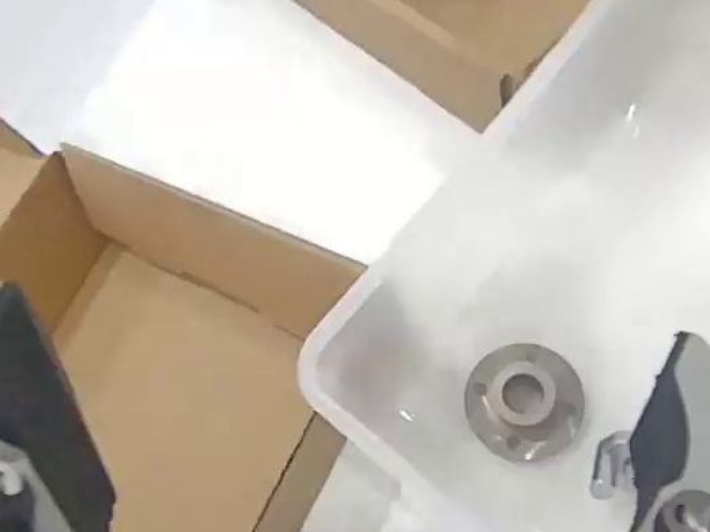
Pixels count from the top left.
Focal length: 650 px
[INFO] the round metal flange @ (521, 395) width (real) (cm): 5.4
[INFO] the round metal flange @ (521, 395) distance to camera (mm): 309
